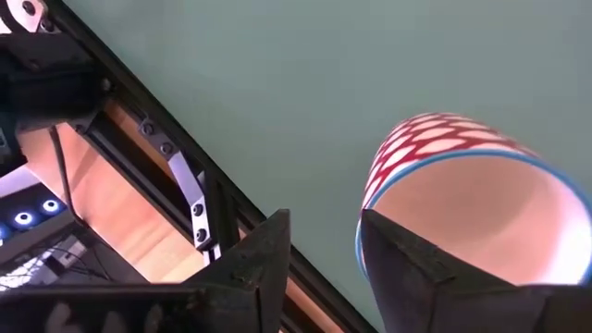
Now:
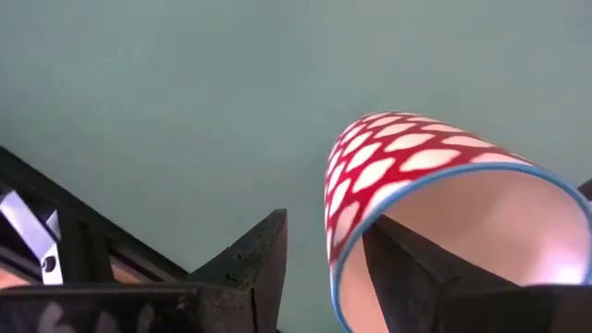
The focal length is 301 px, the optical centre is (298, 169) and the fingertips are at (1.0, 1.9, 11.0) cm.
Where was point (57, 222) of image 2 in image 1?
[204, 179]
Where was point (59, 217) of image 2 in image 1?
[205, 176]
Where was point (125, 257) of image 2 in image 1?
[246, 219]
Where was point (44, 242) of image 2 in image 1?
[195, 193]
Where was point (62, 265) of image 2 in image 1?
[207, 213]
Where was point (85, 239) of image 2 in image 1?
[221, 199]
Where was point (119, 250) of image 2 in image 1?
[242, 211]
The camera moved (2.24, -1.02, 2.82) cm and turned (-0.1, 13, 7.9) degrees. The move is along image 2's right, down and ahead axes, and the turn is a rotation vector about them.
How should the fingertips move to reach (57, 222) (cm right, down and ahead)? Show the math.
In image 1: (204, 179)
Lens distortion: small
Without the rotation = (204, 179) rotated by (0.1, -13, -7.9) degrees = (125, 199)
Disparity in x = 125 - 57 = 68 px
Pixels from centre = 125 - 298 = -173 px
Depth = (focal length × move right - pixels from centre × move ahead) / disparity = (301 × 2.24 - (-173) × 2.82) / 68 = (674.24 - (-487.86)) / 68 = 1162.1 / 68 = 17.1 cm
Right of the camera ≈ -13.9 cm
Down from the camera ≈ 3.1 cm
From the fingertips = (right, down, depth) - fingertips = (-13.9, 3.1, 17.1) - (1.0, 1.9, 11.0) = (-14.9, 1.2, 6.1) cm
Would closing now pinch that exact spot? no
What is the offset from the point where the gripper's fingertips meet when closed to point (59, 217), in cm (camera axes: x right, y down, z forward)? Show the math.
In image 1: (205, 176)
Lens distortion: small
Without the rotation = (205, 176) rotated by (0.1, -13, -7.9) degrees = (125, 195)
Disparity in x = 125 - 59 = 66 px
Pixels from centre = 125 - 298 = -173 px
Depth = (focal length × move right - pixels from centre × move ahead) / disparity = (301 × 2.24 - (-173) × 2.82) / 66 = (674.24 - (-487.86)) / 66 = 1162.1 / 66 = 17.6 cm
Right of the camera ≈ -14.2 cm
Down from the camera ≈ 2.9 cm
From the fingertips = (right, down, depth) - fingertips = (-14.2, 2.9, 17.6) - (1.0, 1.9, 11.0) = (-15.2, 1.0, 6.6) cm
Would closing now pinch that exact spot? no
